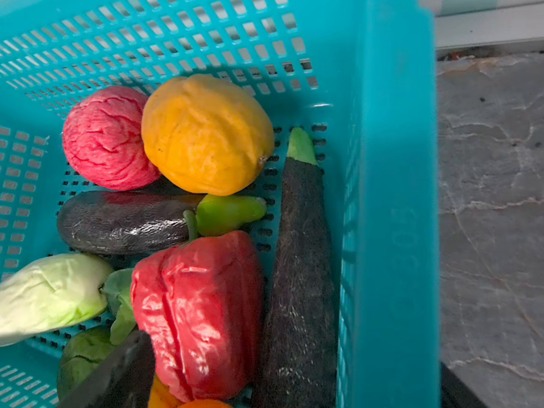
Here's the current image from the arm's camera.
<question>Could you estimate how far the teal basket at (404, 242) is from the camera?</question>
<answer>6.7 cm, roughly.</answer>
<question>Could you estimate how far the point at (120, 144) is from the camera?</question>
<answer>19.1 cm, roughly.</answer>
<question>Could you estimate how far the point at (103, 130) is from the camera?</question>
<answer>18.9 cm, roughly.</answer>
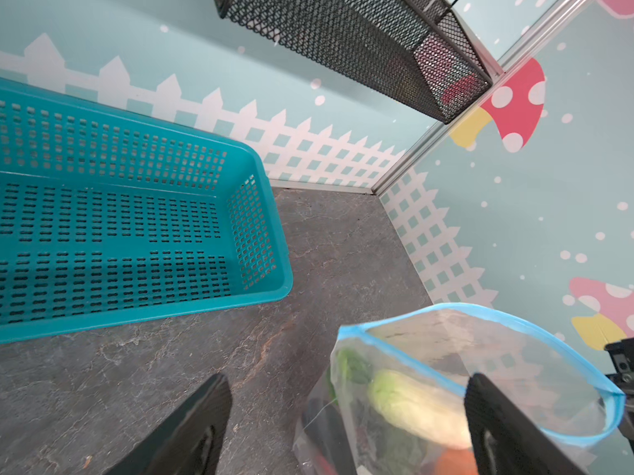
<question>Could you estimate how far the point at (515, 308) is from the camera?</question>
<answer>63.6 cm, roughly.</answer>
<question>Could you estimate how far the empty teal basket at (116, 217) is from the camera?</question>
<answer>42.5 cm, roughly.</answer>
<question>Could you estimate how far the point at (98, 341) is from the camera?</question>
<answer>34.9 cm, roughly.</answer>
